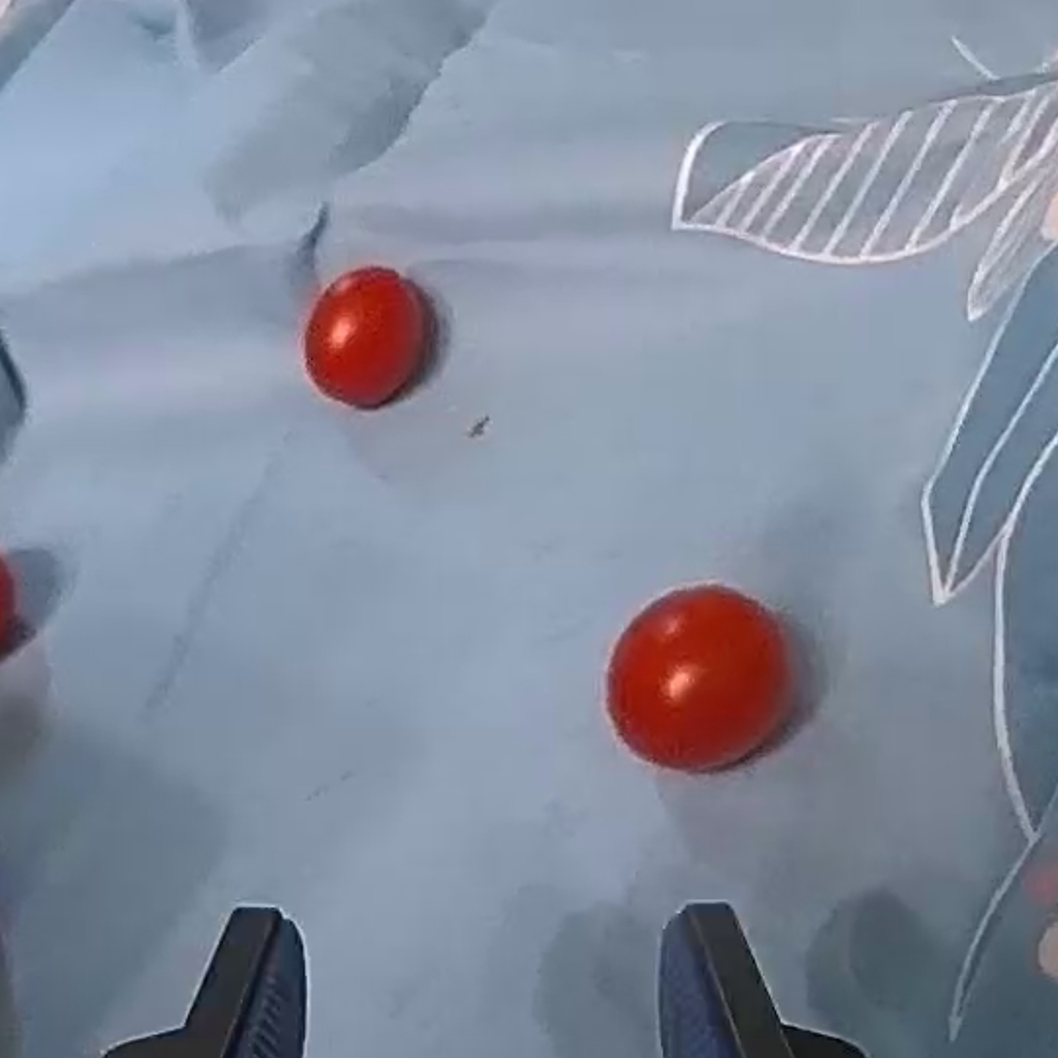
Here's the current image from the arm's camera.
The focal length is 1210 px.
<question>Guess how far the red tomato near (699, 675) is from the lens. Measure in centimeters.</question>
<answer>The range from the camera to the red tomato near (699, 675) is 17.5 cm.</answer>
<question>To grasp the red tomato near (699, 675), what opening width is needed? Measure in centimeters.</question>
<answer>The width across the red tomato near (699, 675) works out to 2.7 cm.</answer>
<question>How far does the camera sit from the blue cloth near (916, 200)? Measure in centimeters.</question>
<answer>The blue cloth near (916, 200) is at a depth of 22.5 cm.</answer>
